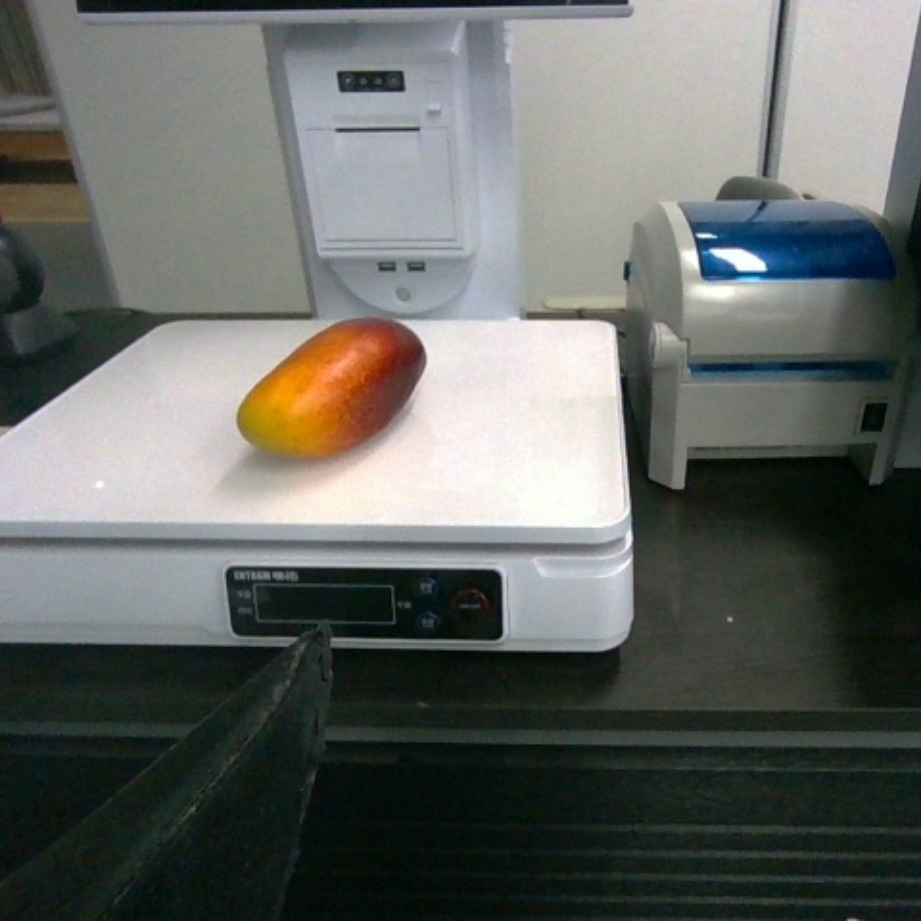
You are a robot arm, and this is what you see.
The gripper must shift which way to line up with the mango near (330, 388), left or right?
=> left
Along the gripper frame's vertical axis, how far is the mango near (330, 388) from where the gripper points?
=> Down by 8.6 cm
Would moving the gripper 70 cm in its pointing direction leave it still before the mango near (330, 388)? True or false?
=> False
